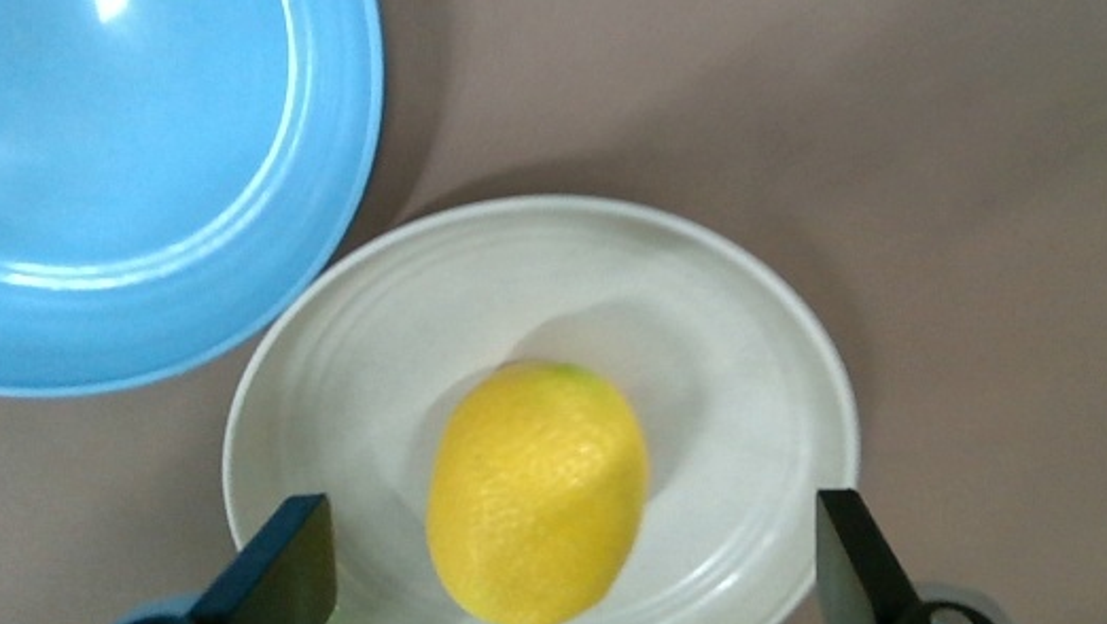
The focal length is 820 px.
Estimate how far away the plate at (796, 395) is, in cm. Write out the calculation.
Actual span: about 19.3 cm
Edge pixels: (223, 453), (857, 453)
Apparent span = 857 - 223 = 634 px
Distance = focal length * actual span / apparent span = 820 * 19.3 / 634 = 25.0 cm
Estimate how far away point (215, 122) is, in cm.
22.1
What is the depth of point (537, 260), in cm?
23.7
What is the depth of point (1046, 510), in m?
0.311
